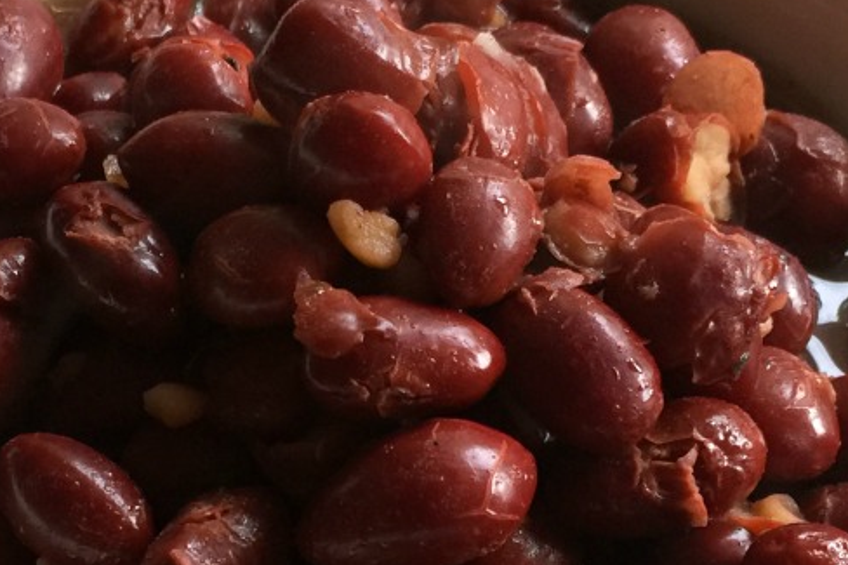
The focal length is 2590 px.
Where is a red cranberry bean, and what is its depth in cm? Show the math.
Location: (419, 503)
Endpoints: (299, 550), (534, 461)
Span in pixels = sqrt((534 - 299)**2 + (550 - 461)**2) = 251 px
Physical span ~ 2.5 cm
Depth = focal length * physical span / span in pixels = 2590 * 2.5 / 251 = 25.8 cm
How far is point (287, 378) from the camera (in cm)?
26.8
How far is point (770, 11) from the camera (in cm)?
32.2
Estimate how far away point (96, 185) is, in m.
0.28
